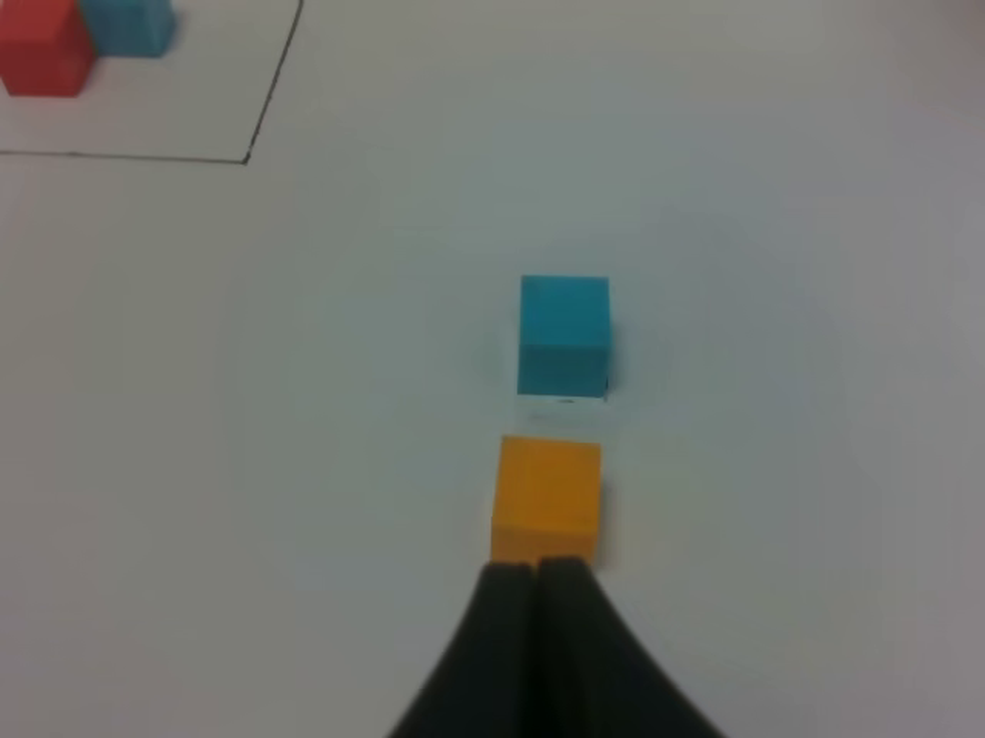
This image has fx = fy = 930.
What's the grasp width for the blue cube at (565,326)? Side to side, the width of the blue cube at (565,326) is about 4.0 cm.
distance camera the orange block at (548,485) From where the picture was taken, the orange block at (548,485) is about 36.3 cm away.
